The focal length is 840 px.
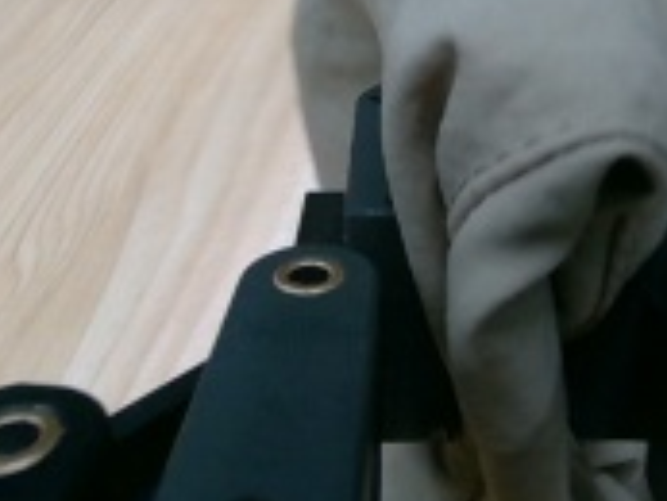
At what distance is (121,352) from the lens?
238 mm

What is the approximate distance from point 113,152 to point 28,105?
0.06 m

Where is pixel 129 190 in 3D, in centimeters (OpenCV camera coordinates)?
(-6.5, -2.0, 27.5)

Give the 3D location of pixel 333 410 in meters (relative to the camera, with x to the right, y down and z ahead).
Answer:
(0.000, 0.012, 0.063)

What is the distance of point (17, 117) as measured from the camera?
318 millimetres

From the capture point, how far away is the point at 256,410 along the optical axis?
0.208ft

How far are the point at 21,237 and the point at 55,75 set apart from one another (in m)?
0.08

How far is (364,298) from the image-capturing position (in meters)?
0.07

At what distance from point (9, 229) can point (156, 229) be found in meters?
0.06

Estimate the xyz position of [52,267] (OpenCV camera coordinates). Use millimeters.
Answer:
(-85, 5, 266)

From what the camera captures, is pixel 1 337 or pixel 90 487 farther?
pixel 1 337

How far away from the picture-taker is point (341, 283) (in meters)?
0.08

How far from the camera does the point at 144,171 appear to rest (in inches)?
10.93

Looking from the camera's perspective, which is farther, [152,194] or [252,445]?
[152,194]

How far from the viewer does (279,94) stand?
0.913 feet

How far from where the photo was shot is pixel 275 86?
281mm

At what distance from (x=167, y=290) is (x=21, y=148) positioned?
10.0 centimetres

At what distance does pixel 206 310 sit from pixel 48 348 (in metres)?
0.05

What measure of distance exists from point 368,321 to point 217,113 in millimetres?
221

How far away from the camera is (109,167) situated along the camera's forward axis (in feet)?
0.93
